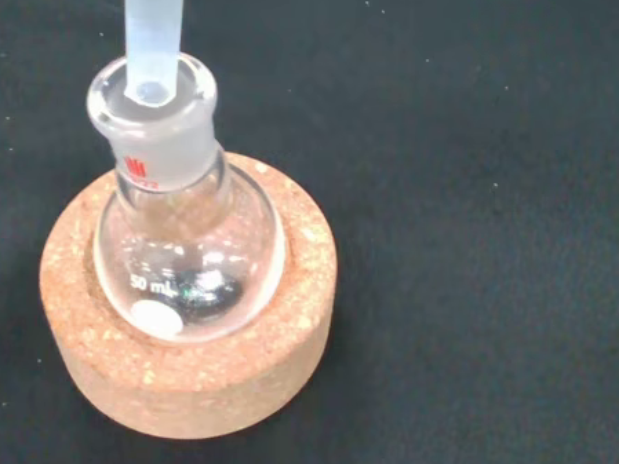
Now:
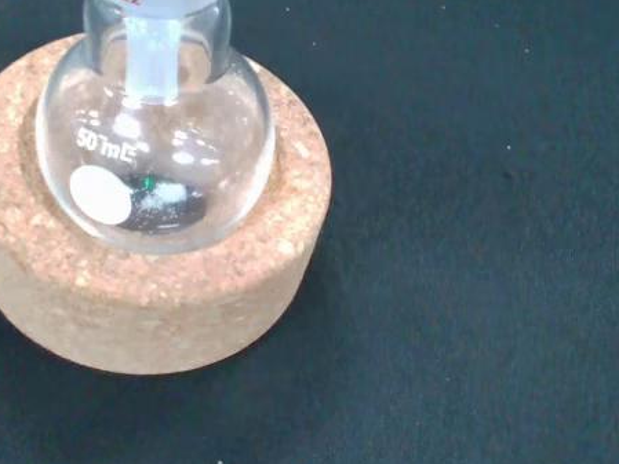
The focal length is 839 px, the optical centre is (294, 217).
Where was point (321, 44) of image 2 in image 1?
[322, 118]
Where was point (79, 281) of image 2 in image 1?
[146, 380]
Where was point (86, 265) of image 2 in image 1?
[149, 365]
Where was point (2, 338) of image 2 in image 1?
[90, 424]
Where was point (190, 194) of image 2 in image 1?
[216, 297]
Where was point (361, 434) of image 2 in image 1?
[388, 463]
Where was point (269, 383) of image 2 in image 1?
[307, 431]
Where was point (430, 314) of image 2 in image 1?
[438, 350]
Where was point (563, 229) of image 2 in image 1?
[550, 253]
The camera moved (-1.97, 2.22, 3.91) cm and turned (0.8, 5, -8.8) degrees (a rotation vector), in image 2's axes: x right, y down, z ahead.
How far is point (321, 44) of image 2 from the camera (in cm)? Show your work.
In image 1: (322, 118)
Lens distortion: small
With the camera's turn undone = (322, 118) rotated by (-0.8, -5, 8.8) degrees = (263, 130)
Disparity in y = 130 − 44 = 86 px
Pixels from centre = 130 − 217 = -87 px
Depth = (focal length × move down − pixels from centre × move ahead) ÷ disparity = (839 × 2.22 − (-87) × 3.91) ÷ 86 = (1862.58 − (-340.17)) ÷ 86 = 2202.75 ÷ 86 = 25.6 cm
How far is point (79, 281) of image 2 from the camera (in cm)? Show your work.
In image 1: (146, 380)
Lens distortion: small
With the camera's turn undone = (146, 380) rotated by (-0.8, -5, 8.8) degrees = (44, 365)
Disparity in y = 365 − 281 = 84 px
Pixels from centre = 365 − 217 = 148 px
Depth = (focal length × move down − pixels from centre × move ahead) ÷ disparity = (839 × 2.22 − 148 × 3.91) ÷ 84 = (1862.58 − 578.68) ÷ 84 = 1283.9 ÷ 84 = 15.3 cm
